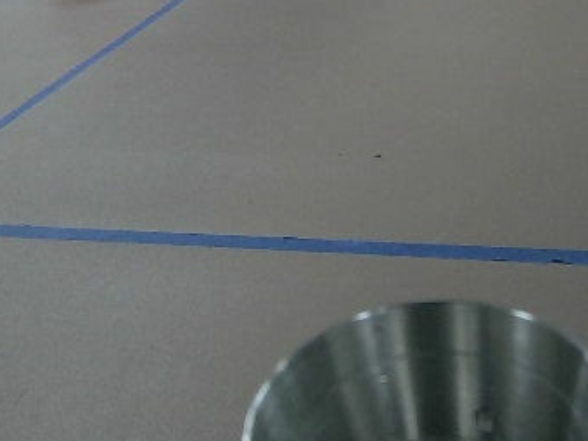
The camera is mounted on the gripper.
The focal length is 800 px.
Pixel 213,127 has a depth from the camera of 19.0 inches.
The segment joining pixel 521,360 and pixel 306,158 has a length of 12.5 inches.
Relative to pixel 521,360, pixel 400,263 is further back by 8.5 inches.
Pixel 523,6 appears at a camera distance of 22.8 inches.
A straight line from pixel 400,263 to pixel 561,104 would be 6.5 inches long.
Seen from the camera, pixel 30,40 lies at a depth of 27.2 inches.
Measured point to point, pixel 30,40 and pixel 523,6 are 15.9 inches apart.
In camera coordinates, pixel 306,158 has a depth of 16.8 inches.
